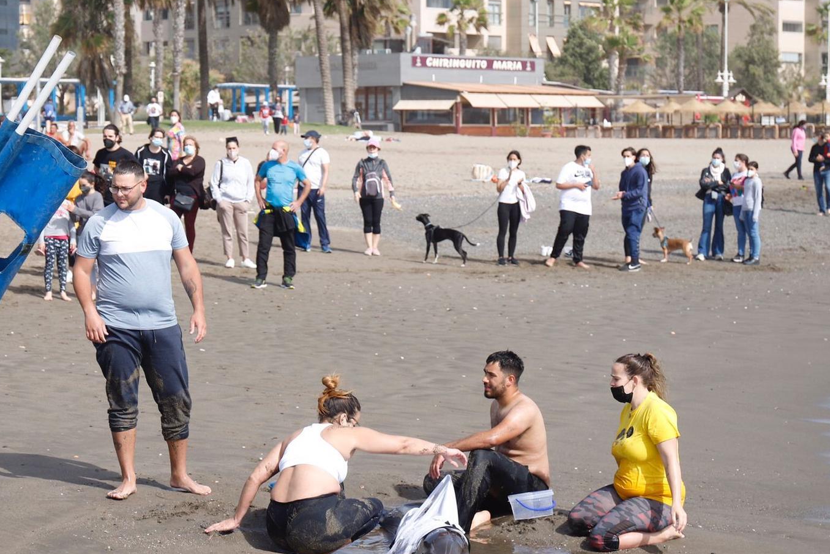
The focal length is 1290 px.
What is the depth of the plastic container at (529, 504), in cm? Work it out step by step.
Edge pixels: (511, 508), (555, 502)
True size ≈ 23.5 cm
Apparent size = sqrt((555 - 511)^2 + (508 - 502)^2) = 44 px
Depth = focal length * true size / apparent size = 1290 * 23.5 / 44 = 689.0 cm
